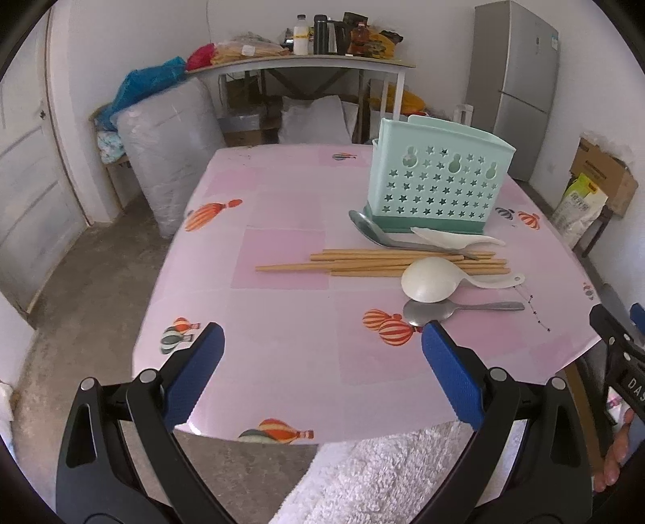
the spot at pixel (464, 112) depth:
1691mm
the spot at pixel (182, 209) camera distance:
914mm
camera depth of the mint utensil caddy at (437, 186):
262mm
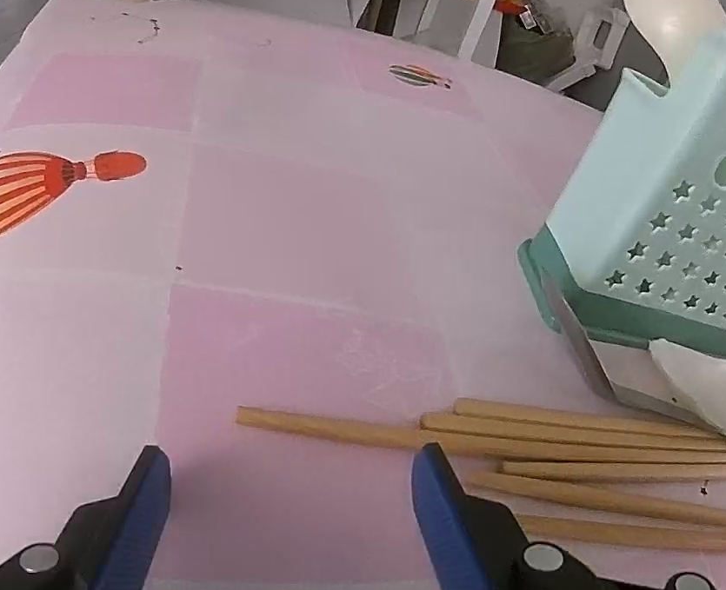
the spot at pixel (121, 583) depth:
72mm
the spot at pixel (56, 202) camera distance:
172mm
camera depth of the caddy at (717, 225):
183mm
